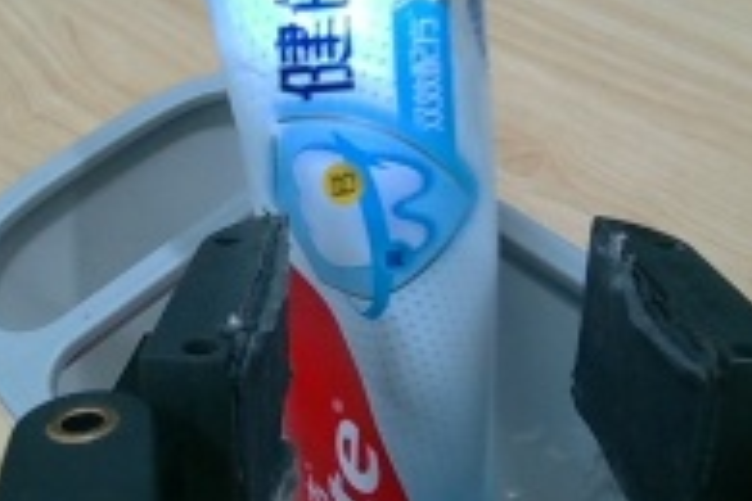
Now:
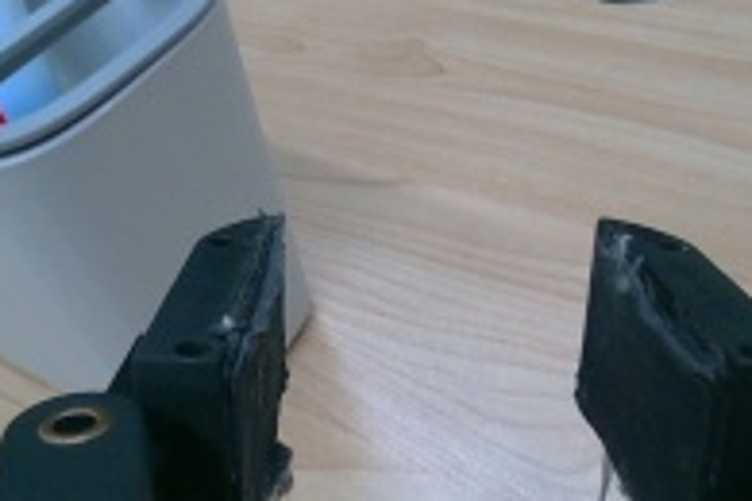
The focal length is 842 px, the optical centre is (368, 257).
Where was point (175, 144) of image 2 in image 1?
out of view
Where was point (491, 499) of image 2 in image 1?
out of view
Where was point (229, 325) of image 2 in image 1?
on the gripper
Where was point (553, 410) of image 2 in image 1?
out of view
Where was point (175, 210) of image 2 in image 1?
out of view
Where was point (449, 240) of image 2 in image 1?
out of view
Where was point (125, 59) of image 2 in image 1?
out of view
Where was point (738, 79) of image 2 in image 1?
out of view
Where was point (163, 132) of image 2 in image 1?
out of view
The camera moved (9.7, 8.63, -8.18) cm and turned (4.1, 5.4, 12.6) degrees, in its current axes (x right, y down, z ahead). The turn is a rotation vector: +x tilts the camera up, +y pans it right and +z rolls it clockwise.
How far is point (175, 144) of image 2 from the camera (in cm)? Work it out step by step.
In image 1: out of view, so can't triangulate
Depth ≈ 18.0 cm
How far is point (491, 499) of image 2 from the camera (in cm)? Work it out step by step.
In image 1: out of view, so can't triangulate
Depth ≈ 21.3 cm
